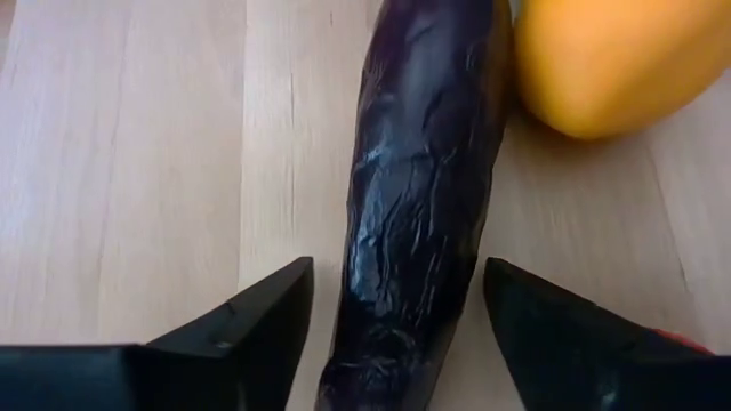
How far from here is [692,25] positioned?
3.16 inches

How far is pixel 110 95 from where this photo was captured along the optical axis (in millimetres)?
138

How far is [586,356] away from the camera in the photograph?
0.06 meters

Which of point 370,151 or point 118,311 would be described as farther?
point 118,311

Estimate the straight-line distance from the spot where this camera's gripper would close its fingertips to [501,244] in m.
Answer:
0.04

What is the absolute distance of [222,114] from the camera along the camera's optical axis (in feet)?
0.44

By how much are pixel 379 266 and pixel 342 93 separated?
0.08m

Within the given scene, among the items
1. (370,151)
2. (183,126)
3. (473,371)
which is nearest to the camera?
(370,151)

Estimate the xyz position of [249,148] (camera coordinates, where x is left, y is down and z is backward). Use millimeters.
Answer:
(42, -22, -131)

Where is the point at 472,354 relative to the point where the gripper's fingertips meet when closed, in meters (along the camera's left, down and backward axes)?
(-0.022, 0.025, -0.003)

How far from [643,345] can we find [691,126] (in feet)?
0.36

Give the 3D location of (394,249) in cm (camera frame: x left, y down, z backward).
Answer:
(-0.6, 0.9, -8.3)

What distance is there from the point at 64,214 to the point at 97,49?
2.60 inches

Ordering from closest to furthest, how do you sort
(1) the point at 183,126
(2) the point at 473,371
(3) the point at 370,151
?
(3) the point at 370,151 → (2) the point at 473,371 → (1) the point at 183,126

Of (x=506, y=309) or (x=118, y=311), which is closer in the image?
(x=506, y=309)

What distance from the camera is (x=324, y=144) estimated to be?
0.13 metres

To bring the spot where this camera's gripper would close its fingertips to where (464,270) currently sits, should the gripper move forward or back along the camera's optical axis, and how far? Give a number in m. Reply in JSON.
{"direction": "back", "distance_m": 0.023}

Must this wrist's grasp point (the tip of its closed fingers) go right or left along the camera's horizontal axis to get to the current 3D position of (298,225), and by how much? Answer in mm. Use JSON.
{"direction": "left", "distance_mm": 33}

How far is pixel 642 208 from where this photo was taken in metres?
0.12

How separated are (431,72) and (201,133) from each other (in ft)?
0.29

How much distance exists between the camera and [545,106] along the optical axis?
10.2 centimetres

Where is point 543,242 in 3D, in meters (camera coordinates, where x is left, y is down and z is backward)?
(-0.057, 0.011, -0.120)

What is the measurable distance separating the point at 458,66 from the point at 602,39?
36mm

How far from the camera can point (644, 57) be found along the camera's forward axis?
8.4 cm

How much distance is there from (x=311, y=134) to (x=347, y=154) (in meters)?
0.01

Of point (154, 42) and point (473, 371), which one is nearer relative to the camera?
point (473, 371)

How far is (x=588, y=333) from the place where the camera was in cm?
6.3
